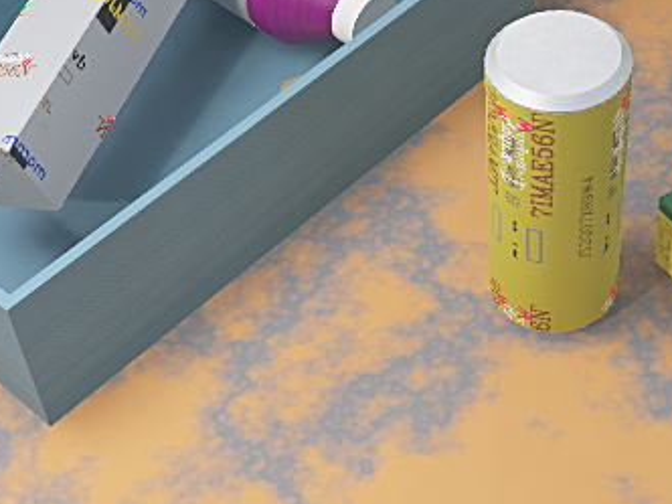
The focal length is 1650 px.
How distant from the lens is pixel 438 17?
724 mm

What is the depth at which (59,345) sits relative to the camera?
646 mm

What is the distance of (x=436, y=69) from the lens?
2.442 ft

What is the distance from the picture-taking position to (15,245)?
0.731 m

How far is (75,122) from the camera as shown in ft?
2.235

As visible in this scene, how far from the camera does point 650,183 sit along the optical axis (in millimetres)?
727

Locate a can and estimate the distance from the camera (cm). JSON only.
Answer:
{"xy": [555, 166], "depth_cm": 59.9}

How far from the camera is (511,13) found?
0.767 meters

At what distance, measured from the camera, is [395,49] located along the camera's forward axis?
0.712 metres
